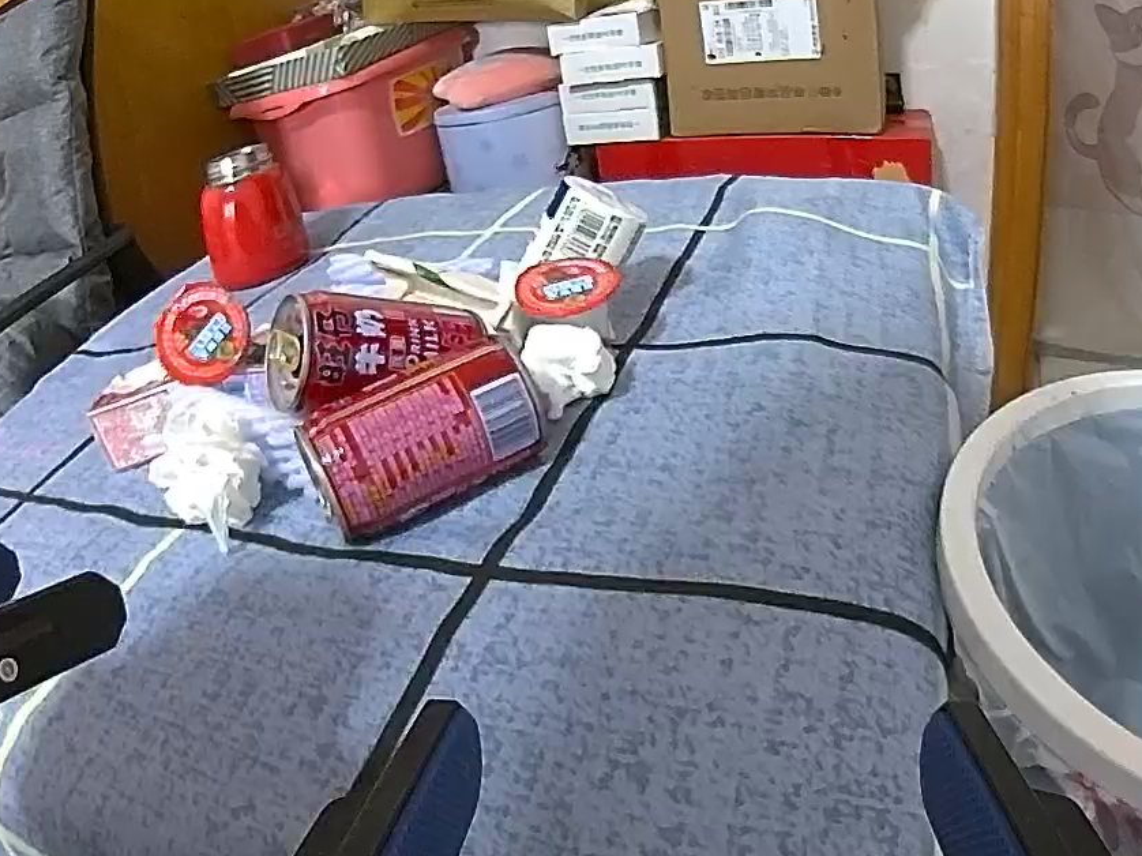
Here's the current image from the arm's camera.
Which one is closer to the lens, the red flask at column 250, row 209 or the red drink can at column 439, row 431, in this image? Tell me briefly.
The red drink can.

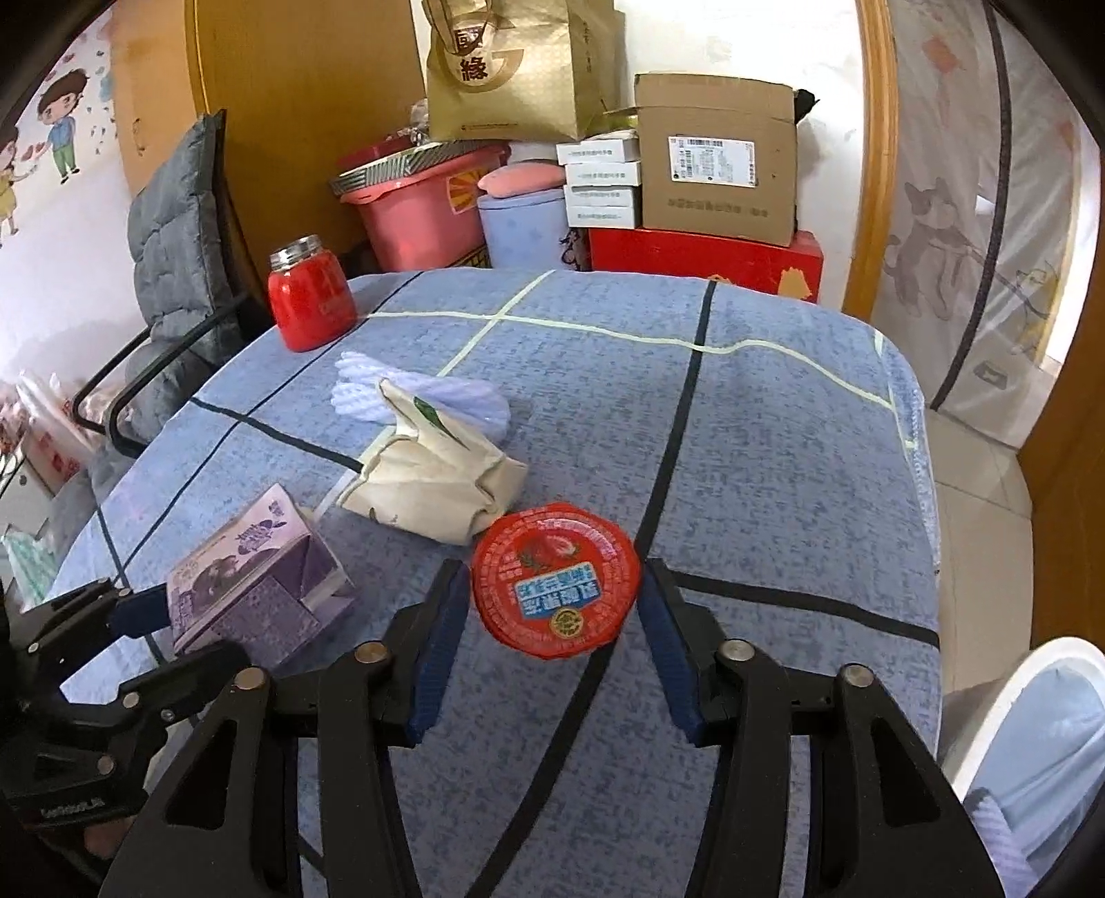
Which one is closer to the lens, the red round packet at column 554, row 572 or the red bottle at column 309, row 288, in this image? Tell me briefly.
The red round packet.

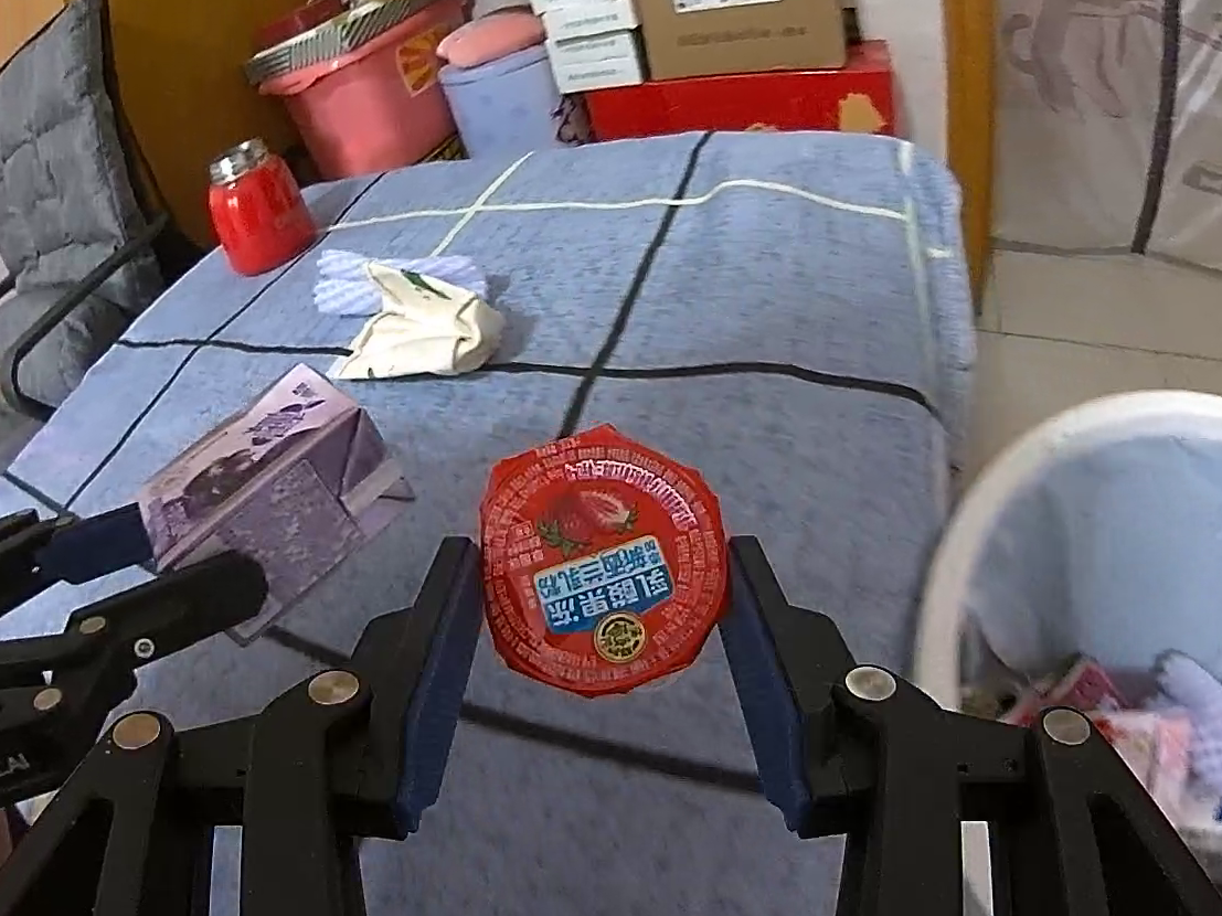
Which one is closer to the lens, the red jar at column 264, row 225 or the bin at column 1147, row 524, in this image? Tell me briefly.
The bin.

